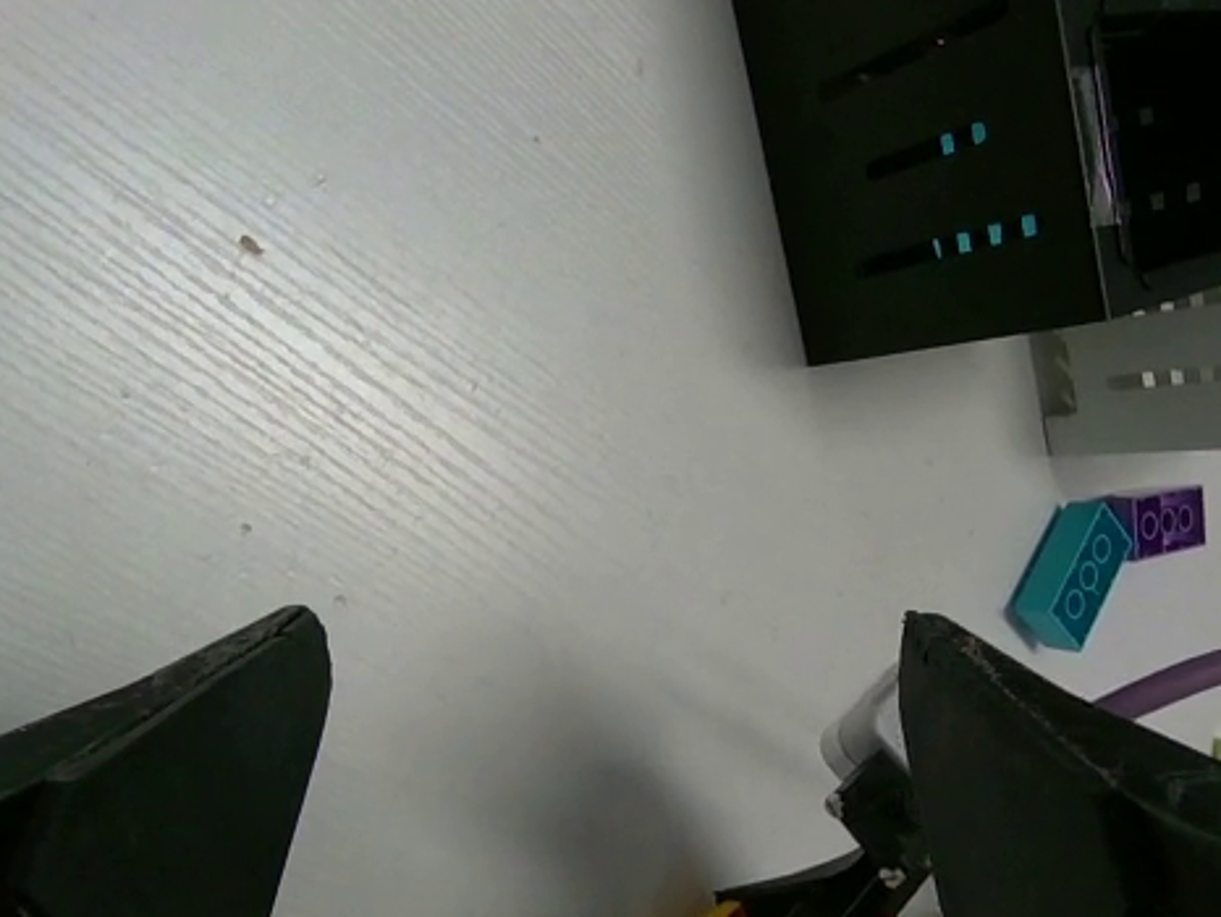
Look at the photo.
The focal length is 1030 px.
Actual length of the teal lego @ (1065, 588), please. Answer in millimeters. around 73 millimeters
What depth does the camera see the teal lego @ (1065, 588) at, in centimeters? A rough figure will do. The teal lego @ (1065, 588) sits about 47 centimeters away.
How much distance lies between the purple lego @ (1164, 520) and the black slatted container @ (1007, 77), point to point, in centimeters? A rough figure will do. It's about 29 centimeters.
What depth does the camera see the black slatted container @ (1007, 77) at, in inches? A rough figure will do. 12 inches from the camera.
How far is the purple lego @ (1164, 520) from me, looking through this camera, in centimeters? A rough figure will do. It's about 51 centimeters away.
